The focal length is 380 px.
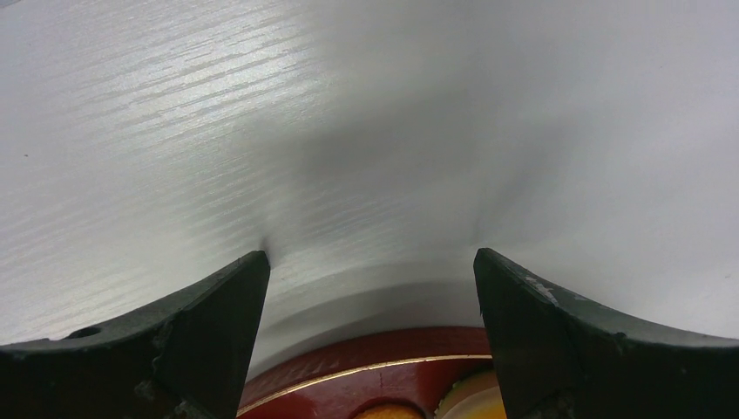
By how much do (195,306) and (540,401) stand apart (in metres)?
0.087

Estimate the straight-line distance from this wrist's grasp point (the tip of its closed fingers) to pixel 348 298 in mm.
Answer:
24

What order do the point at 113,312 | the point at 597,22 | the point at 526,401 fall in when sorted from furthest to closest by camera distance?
the point at 113,312 → the point at 597,22 → the point at 526,401

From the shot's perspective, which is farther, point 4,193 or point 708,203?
point 708,203

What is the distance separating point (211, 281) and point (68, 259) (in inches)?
3.15

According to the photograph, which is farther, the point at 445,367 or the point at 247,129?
the point at 445,367

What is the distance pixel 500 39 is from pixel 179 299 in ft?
0.415

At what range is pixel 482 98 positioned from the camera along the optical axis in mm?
134

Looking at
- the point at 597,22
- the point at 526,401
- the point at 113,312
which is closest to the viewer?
the point at 526,401

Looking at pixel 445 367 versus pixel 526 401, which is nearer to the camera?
pixel 526 401

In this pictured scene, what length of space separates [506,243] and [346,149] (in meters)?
0.077

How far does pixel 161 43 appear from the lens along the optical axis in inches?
4.70

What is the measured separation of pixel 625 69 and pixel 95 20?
0.586 feet

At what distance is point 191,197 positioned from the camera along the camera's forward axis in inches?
5.46

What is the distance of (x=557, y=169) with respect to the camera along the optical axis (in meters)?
0.147

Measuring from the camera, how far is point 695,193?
15.6 cm

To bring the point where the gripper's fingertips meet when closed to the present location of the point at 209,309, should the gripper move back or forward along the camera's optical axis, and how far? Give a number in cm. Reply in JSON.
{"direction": "back", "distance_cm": 5.3}

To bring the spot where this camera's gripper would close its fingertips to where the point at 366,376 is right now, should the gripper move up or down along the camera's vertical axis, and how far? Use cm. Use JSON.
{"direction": "down", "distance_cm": 5.7}

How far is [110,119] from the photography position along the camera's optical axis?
0.126m

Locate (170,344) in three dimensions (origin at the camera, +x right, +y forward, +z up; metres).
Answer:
(-0.042, 0.077, -0.028)

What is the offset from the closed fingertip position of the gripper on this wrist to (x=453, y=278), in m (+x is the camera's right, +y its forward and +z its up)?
(0.035, 0.012, -0.011)

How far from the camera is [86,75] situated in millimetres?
121

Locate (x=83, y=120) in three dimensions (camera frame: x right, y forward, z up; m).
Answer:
(-0.099, 0.126, 0.031)

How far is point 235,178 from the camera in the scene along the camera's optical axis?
138 millimetres

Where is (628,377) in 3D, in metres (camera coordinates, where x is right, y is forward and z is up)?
(0.041, 0.061, -0.027)

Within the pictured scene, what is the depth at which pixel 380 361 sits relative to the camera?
0.516 feet

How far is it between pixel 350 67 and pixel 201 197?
72 millimetres
